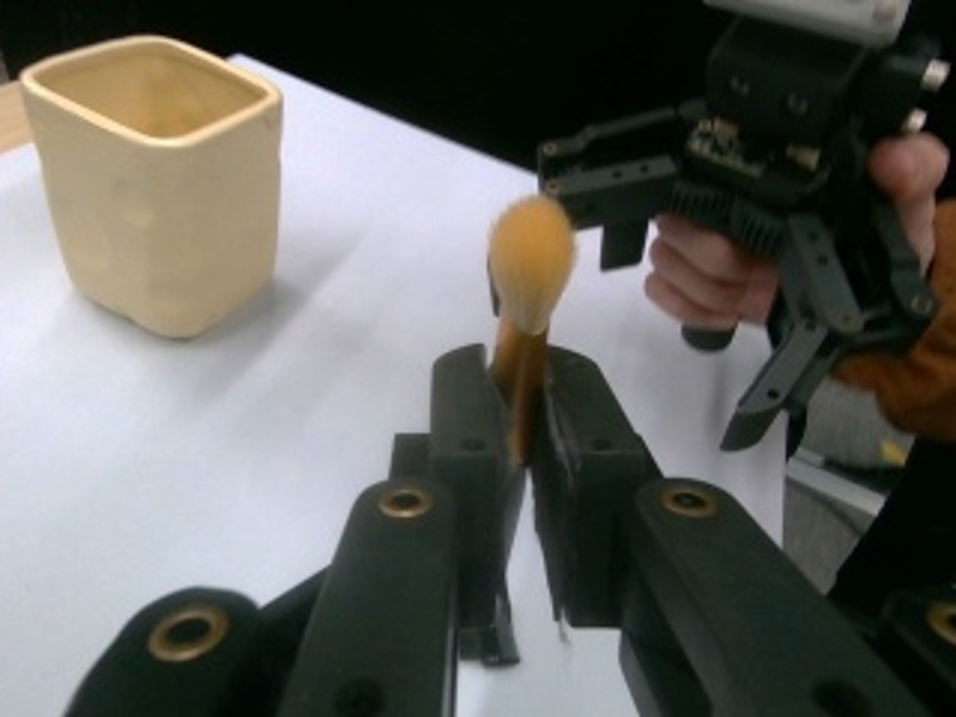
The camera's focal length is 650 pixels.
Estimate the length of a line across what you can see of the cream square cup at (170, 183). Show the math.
True span ≈ 10.0 cm
Endpoints: (53, 211), (280, 158)
Span in pixels = sqrt((280 - 53)^2 + (211 - 158)^2) = 233 px
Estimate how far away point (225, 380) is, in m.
0.309
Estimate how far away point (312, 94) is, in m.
0.536
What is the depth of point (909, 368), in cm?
30.7
